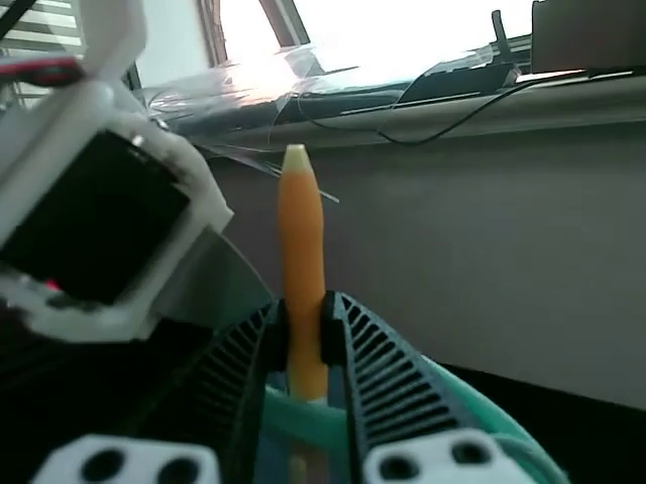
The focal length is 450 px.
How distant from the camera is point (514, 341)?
0.440 m

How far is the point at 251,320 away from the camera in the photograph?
0.412 ft

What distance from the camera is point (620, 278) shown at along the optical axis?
0.367 metres

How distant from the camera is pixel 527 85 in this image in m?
0.343

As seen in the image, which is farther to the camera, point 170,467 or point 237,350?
point 237,350

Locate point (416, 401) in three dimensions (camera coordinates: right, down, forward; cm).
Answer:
(1.6, 3.2, 9.2)

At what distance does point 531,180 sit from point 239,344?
0.338 m

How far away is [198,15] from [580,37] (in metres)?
0.642

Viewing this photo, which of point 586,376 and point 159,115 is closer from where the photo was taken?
point 586,376

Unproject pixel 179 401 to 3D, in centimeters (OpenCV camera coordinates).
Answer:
(-3.1, 3.2, 9.2)

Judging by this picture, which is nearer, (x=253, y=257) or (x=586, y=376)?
(x=586, y=376)

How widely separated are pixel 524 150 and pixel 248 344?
0.335 meters

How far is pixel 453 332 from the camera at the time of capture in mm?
480

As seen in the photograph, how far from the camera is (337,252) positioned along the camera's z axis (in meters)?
0.545

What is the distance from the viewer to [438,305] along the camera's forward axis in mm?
480

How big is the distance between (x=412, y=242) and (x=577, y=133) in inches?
7.25

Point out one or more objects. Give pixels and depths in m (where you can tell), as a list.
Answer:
- cabled window ledge [453, 101]
- grey wall [505, 243]: 0.415 m

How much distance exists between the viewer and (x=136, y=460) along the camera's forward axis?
7.2 centimetres
